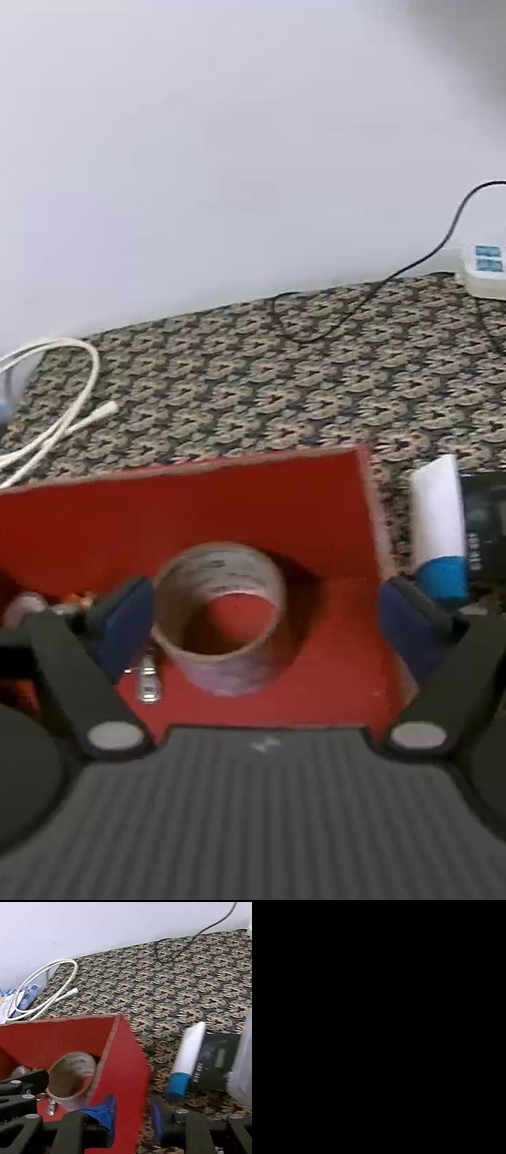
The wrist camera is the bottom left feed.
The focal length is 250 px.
What depth would a depth sensor at the camera report for the blue cap at [178, 1085]? Use a full sentence.
Answer: The estimated depth of the blue cap at [178, 1085] from the camera is 30.7 cm.
The blue cap at [178, 1085] length? Use a full sentence.
Answer: Measured end to end, the blue cap at [178, 1085] is approximately 4.0 cm.
